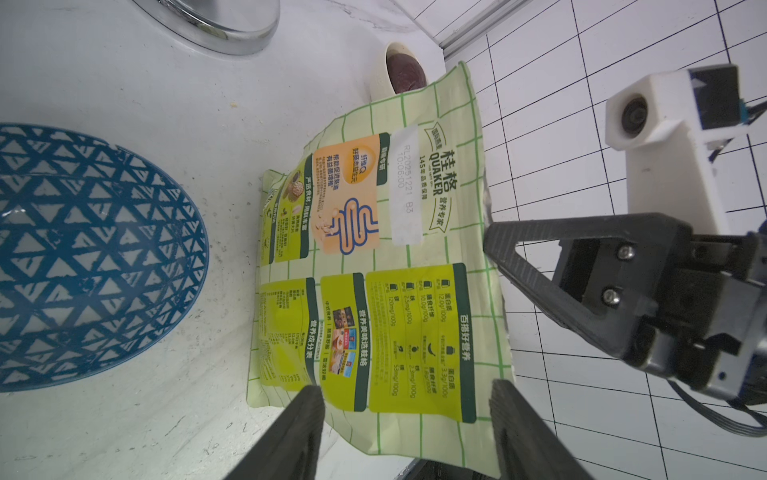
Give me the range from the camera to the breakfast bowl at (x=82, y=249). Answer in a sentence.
Its depth is about 16.7 cm.
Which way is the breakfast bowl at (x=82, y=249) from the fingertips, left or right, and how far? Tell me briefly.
19.4 cm to the left.
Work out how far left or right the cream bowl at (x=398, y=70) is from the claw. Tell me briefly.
Roughly 0.7 cm to the right.
